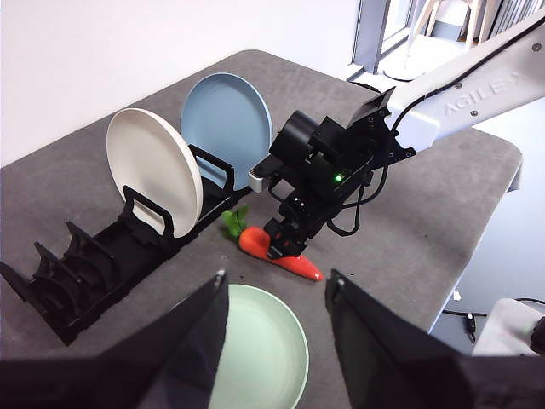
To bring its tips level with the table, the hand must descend 15.0 in.
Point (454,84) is 12.6 in above the table.
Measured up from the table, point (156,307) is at 0.0 in.
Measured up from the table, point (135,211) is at 0.9 in.
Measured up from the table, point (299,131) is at 9.6 in.
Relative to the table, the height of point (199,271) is 0.0 in.
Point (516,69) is 13.5 in above the table.
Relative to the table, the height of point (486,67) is 13.4 in.
